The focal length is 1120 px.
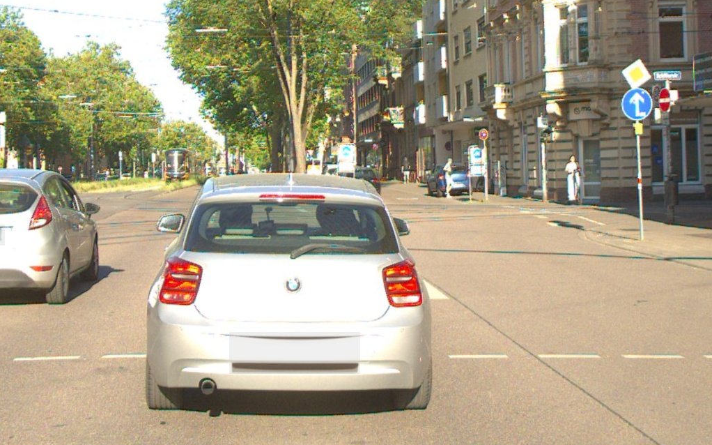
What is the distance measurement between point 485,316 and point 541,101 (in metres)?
34.6

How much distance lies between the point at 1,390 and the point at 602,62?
36472mm

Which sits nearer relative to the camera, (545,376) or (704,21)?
(545,376)

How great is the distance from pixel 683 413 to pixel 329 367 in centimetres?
238

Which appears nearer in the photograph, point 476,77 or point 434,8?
point 476,77

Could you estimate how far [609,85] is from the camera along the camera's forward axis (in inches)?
1641

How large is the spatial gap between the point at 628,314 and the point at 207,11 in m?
45.2

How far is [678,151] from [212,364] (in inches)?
1512

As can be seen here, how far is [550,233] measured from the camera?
80.2 ft

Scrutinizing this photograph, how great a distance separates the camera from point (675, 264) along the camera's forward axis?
1752 cm

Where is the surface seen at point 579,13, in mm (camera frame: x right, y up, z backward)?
(8326, 7399, -41822)

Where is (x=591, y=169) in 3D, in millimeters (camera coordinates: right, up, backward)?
(8955, 1943, -43127)

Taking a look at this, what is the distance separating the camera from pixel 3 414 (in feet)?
22.4

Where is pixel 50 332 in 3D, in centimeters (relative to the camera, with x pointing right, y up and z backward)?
(-276, -95, -1013)

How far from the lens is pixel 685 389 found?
7812 mm

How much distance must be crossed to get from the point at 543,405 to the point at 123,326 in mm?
4688

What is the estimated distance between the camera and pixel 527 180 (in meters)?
49.8

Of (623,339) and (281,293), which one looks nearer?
(281,293)

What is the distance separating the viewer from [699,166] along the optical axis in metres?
42.1

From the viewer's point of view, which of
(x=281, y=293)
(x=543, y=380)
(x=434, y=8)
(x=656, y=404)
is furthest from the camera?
(x=434, y=8)

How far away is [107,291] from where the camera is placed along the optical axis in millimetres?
13365

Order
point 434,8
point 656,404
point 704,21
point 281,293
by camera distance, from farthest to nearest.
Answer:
point 434,8 > point 704,21 > point 656,404 > point 281,293

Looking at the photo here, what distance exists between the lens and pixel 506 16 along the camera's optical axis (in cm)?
5042
